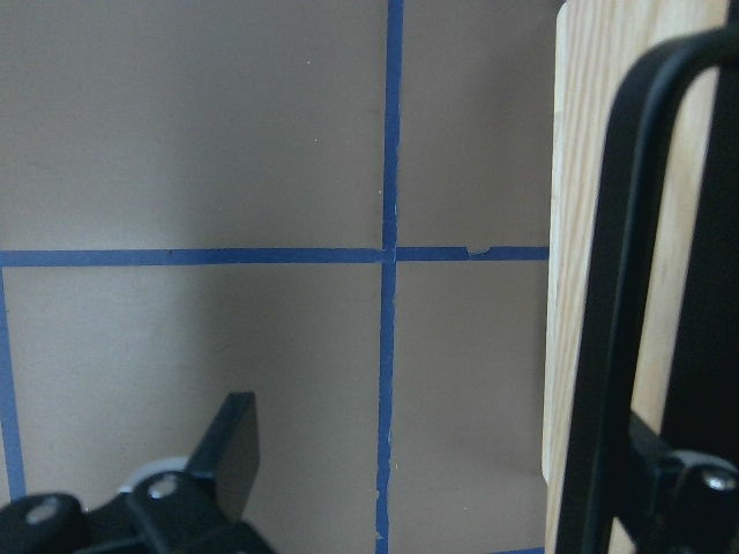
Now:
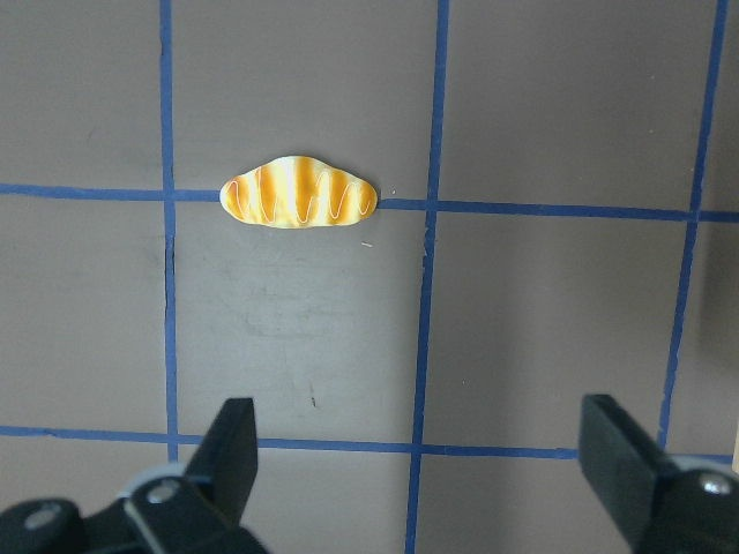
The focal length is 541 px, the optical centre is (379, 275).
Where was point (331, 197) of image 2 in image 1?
out of view
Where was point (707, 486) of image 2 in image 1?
on the gripper
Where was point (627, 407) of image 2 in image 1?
[330, 513]
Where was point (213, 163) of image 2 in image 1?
out of view
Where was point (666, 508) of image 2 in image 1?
on the gripper
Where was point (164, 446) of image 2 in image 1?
out of view
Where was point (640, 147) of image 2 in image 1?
[303, 162]
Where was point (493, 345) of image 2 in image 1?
[125, 451]
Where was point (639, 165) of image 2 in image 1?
[305, 188]
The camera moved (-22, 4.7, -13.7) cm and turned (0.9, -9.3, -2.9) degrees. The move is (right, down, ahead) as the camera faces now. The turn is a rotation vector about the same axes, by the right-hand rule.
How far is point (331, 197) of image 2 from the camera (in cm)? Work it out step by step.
In image 1: out of view, so can't triangulate
Depth by eye ~ 45.6 cm
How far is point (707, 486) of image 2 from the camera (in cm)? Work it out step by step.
In image 1: it moves with the camera, so can't triangulate
Depth by eye ~ 9.7 cm
